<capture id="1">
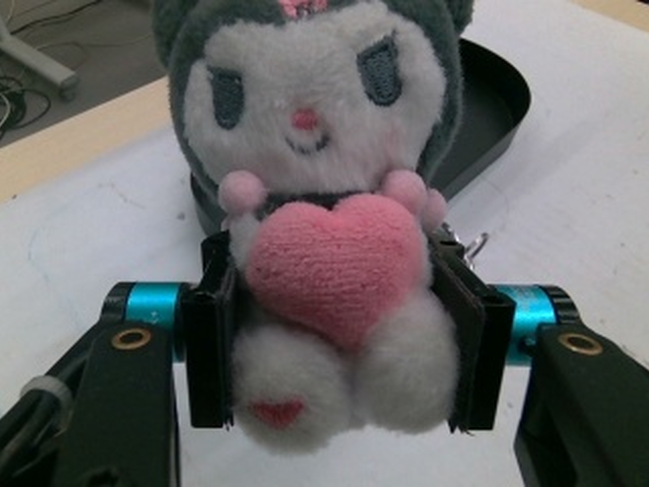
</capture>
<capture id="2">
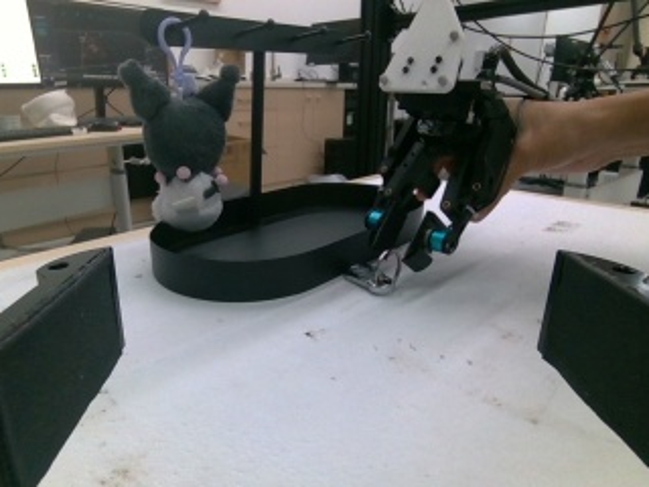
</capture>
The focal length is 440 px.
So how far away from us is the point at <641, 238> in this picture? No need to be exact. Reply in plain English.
0.46 meters or so.
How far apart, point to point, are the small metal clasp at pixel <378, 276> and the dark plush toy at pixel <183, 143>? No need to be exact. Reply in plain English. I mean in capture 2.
I get 0.18 meters.
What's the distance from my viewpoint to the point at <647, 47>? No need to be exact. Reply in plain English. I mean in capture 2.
Close to 1.75 meters.
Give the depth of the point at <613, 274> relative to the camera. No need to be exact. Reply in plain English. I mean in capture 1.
0.30 meters, roughly.
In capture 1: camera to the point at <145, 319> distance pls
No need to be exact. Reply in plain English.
Roughly 0.08 meters from the viewpoint.
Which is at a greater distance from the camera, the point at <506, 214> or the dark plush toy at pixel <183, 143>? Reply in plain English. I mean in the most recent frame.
The point at <506, 214> sits farther back.
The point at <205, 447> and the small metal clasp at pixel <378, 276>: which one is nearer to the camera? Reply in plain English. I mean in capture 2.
The closer one is the point at <205, 447>.
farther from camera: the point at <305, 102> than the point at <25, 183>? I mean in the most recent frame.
Yes
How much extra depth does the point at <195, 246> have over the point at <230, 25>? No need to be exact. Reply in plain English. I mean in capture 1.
The point at <195, 246> is farther by 0.20 meters.
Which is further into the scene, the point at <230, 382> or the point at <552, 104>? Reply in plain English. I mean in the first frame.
I think the point at <552, 104>.
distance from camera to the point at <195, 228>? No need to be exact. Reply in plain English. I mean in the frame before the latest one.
The point at <195, 228> sits about 0.29 meters away.
